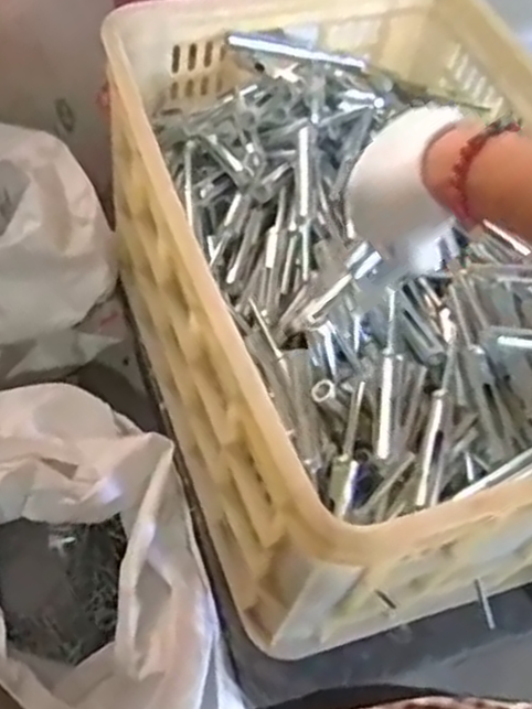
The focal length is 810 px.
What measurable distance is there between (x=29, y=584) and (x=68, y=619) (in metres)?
0.059

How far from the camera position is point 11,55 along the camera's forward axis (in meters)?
0.957

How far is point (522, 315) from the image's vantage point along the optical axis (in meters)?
0.664

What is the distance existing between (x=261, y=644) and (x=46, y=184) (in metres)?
0.483

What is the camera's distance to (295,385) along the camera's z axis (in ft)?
1.996

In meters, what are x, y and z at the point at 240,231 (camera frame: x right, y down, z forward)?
(-0.024, -0.104, 0.694)

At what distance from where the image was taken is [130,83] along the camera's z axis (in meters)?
0.653

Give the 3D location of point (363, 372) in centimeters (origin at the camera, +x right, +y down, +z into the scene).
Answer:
(7.3, 1.4, 63.6)

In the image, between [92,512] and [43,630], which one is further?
[43,630]

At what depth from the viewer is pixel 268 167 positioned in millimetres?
746

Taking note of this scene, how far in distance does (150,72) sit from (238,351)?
0.358 m

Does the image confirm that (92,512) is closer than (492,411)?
No

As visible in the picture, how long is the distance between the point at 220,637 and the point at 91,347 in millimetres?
455

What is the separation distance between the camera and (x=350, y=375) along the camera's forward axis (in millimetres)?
640

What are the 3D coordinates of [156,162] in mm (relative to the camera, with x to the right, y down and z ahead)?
(-86, -147, 624)

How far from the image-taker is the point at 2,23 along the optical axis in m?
0.935

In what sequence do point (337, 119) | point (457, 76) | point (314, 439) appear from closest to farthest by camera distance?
point (314, 439) → point (337, 119) → point (457, 76)

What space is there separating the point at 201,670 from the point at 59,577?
273mm

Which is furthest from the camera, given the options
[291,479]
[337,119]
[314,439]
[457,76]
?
[457,76]

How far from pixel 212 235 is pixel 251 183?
0.057 m

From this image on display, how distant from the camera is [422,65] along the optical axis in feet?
2.797

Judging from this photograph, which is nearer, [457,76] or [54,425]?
[54,425]

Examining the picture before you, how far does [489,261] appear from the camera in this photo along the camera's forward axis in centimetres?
67.4
